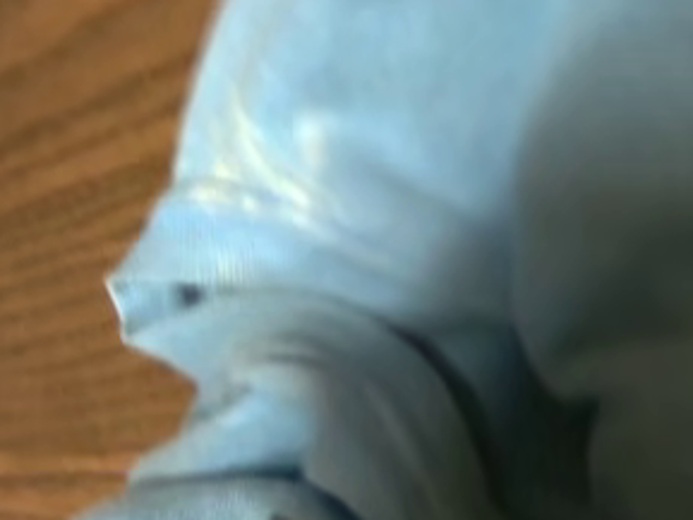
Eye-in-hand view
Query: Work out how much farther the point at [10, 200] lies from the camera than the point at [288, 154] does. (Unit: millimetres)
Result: 74 millimetres
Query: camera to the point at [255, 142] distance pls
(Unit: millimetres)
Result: 141 millimetres
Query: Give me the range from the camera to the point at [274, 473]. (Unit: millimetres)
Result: 108 millimetres
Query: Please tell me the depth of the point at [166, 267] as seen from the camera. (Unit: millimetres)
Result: 155 millimetres
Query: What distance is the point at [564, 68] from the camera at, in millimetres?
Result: 122 millimetres
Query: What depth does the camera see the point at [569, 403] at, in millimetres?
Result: 122 millimetres
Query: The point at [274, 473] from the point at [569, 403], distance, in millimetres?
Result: 48 millimetres
